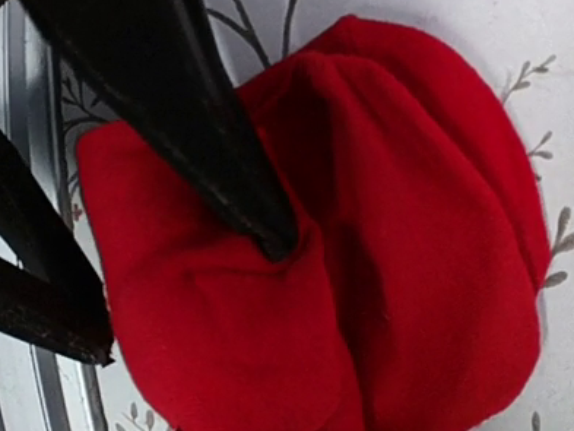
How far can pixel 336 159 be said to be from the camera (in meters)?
0.097

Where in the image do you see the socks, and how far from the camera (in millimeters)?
(392,252), 94 millimeters

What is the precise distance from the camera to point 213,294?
7.8 centimetres

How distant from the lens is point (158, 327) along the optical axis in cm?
7.8

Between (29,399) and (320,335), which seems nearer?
(320,335)

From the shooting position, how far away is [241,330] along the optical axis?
0.254 ft

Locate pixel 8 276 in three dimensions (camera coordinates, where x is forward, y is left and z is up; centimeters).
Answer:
(7.7, 4.8, -1.1)

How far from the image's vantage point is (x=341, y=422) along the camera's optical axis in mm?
87

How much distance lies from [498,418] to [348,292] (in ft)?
0.145

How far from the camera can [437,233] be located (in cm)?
9.3

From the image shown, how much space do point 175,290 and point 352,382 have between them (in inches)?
1.45

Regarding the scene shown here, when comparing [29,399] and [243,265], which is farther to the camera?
[29,399]

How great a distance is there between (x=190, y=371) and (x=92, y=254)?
0.192 feet

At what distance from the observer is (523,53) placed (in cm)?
9.4

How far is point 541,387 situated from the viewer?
0.093 metres

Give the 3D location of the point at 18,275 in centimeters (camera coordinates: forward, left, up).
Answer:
(8.0, 4.8, -1.1)
